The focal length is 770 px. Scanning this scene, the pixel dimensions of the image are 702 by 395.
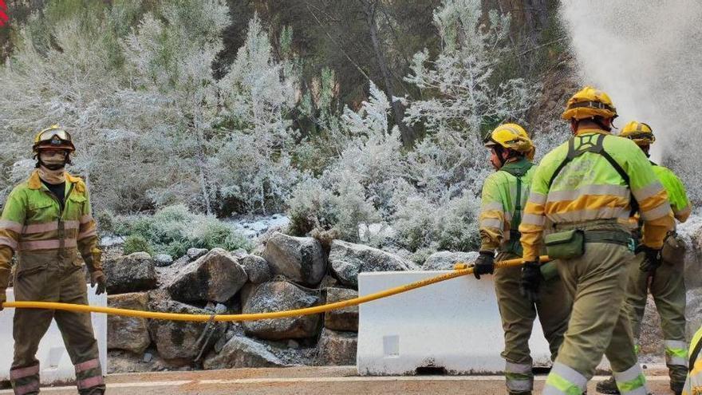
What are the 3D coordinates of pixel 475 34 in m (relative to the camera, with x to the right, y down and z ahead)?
(2.12, -2.78, 13.06)

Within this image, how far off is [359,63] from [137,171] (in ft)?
28.9

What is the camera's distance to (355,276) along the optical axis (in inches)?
304

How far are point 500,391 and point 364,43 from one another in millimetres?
15403

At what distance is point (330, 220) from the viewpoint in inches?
368

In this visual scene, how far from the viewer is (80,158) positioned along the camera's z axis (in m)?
11.8

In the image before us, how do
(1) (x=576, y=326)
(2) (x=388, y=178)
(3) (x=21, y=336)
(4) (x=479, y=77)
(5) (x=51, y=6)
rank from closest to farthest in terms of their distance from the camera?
(1) (x=576, y=326)
(3) (x=21, y=336)
(2) (x=388, y=178)
(4) (x=479, y=77)
(5) (x=51, y=6)

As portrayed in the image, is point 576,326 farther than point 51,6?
No

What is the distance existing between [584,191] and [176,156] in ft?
28.5

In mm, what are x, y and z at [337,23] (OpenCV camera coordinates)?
(-363, -4522, 19906)

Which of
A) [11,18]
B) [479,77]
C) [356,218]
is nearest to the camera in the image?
[356,218]

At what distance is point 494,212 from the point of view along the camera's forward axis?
15.6ft

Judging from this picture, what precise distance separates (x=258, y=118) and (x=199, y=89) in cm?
110

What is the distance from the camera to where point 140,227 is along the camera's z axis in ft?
32.8

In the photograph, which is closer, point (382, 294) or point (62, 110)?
point (382, 294)

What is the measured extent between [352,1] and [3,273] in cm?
1609

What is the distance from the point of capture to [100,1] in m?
17.5

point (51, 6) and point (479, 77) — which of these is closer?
point (479, 77)

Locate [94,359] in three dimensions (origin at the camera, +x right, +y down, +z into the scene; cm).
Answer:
(-176, 111, 525)

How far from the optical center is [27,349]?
5191 millimetres

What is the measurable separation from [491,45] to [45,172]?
35.1 ft

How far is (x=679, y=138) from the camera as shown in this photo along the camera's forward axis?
38.4ft

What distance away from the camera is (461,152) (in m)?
12.1
